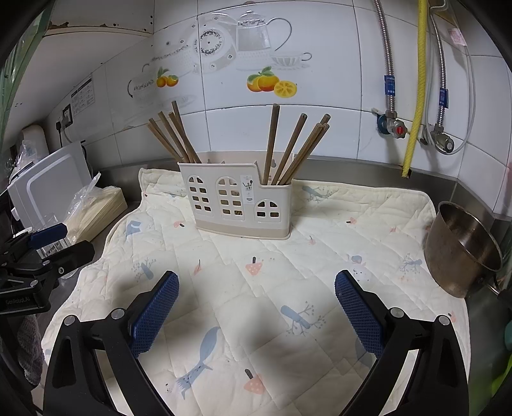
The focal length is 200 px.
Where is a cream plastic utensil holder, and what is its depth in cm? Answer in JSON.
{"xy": [230, 201], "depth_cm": 33.0}
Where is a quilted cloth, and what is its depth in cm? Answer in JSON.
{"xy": [256, 335], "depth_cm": 20.8}
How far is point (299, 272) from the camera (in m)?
0.288
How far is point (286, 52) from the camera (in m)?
0.281
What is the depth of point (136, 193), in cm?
52.8
